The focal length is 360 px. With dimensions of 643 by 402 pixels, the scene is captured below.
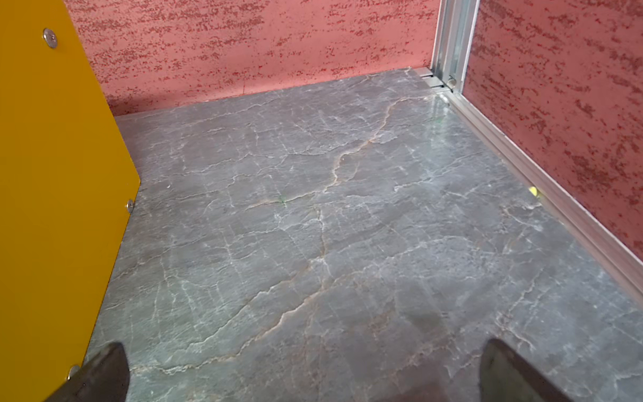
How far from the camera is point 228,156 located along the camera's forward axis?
0.349 meters

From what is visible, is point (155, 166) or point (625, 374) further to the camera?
point (155, 166)

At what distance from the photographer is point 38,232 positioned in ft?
0.598

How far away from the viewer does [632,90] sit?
11.23 inches

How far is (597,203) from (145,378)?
377 millimetres

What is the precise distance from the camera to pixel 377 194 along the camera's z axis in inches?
12.07

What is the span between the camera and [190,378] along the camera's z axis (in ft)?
0.686

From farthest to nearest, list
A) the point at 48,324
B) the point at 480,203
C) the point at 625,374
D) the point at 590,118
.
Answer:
the point at 590,118 → the point at 480,203 → the point at 625,374 → the point at 48,324

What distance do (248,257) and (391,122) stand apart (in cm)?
21.1

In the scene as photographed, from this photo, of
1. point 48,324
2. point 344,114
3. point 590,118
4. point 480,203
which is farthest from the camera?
point 344,114

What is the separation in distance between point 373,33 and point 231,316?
367 mm

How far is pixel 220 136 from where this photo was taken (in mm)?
372

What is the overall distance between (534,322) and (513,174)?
0.138 meters

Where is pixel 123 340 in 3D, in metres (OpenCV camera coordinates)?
(-0.125, 0.081, 0.225)

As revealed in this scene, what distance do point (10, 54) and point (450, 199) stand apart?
30.5cm

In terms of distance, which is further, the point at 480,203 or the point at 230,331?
the point at 480,203

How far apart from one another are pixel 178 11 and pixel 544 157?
0.417 metres

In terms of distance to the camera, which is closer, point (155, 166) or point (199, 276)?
point (199, 276)

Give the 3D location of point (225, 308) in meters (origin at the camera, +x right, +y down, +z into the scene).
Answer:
(-0.064, 0.065, 0.239)

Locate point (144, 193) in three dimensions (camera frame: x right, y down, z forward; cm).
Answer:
(-16.2, -0.8, 31.6)

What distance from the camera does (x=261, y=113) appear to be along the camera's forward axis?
1.316 feet

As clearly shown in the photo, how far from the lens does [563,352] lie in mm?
216

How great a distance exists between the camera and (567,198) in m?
0.347
